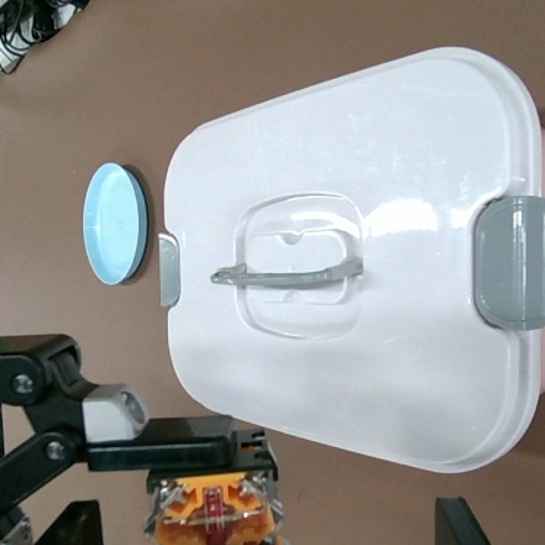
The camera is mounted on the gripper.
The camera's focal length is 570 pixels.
In the gripper's own frame, where vertically is the point located at (215,513) compared with the gripper's line of pointing? Roughly is fine. Reply in plain English.
Move 1 mm down.
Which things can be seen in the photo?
There is a white lidded container with grey fittings, a light blue round dish, some cables, black mechanical parts and an orange object with clear parts, all over a brown surface.
What is the lateral distance, with direction, from the gripper tips to the point located at (215,513)? Roughly is fine. Reply in plain English.
It's 15 mm to the left.
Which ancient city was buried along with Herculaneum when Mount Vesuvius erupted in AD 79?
Pompeii was buried in that eruption.
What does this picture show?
It shows a brown surface from above with a large white lidded container, a small blue dish and black mechanical parts near the bottom edge.
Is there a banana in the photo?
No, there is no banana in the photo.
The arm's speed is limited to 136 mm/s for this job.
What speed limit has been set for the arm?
136 mm/s
